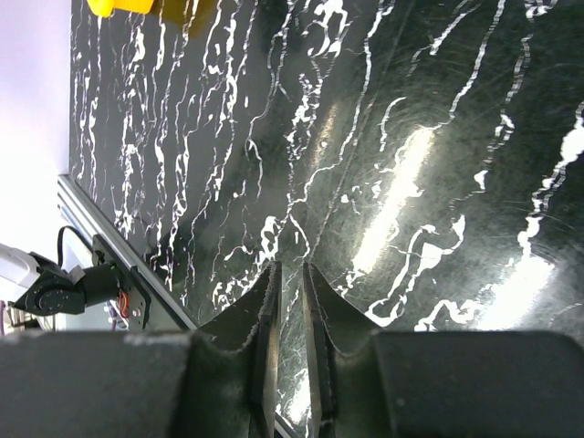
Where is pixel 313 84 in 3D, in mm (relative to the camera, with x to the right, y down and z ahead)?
(15, -114, 293)

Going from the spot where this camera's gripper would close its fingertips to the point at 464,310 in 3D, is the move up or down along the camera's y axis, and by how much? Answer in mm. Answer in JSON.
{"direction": "down", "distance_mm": 40}

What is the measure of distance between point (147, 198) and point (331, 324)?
47.9 cm

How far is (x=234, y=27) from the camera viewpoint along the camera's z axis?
34.2 cm

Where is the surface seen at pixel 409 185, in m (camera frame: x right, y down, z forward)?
(0.081, -0.026, 0.253)

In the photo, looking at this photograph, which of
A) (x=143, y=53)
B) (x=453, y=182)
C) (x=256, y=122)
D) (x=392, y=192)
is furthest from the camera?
(x=143, y=53)

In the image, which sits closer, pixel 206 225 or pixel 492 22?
pixel 492 22

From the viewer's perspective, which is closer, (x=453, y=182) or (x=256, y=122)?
(x=453, y=182)

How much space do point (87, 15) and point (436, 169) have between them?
58.9 centimetres

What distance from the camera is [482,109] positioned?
21.5 cm

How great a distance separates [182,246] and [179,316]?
0.11 m

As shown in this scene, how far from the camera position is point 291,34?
29.9cm

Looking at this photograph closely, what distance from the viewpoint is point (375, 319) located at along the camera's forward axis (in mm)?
86

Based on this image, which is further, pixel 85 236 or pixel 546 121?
pixel 85 236

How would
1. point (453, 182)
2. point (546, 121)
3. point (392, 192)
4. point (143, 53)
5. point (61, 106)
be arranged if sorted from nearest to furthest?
point (546, 121) < point (453, 182) < point (392, 192) < point (143, 53) < point (61, 106)

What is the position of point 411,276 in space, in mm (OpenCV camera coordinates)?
(86, 40, 262)

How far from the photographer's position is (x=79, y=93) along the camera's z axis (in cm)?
61.1

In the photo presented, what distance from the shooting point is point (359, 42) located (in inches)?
10.25

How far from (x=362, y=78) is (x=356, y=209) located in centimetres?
9.8

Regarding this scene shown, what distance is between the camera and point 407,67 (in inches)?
9.48

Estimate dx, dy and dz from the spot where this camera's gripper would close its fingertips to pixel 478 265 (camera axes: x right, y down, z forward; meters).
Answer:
(0.121, 0.008, 0.081)

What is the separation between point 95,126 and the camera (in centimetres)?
58.9

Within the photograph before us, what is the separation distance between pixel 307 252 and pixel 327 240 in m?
0.03

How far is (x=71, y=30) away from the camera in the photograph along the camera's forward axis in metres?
0.59

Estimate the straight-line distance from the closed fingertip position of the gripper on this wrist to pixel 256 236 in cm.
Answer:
22.2

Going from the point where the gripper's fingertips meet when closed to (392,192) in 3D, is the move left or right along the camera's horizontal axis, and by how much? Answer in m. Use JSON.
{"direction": "right", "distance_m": 0.073}

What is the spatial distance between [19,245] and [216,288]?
619 millimetres
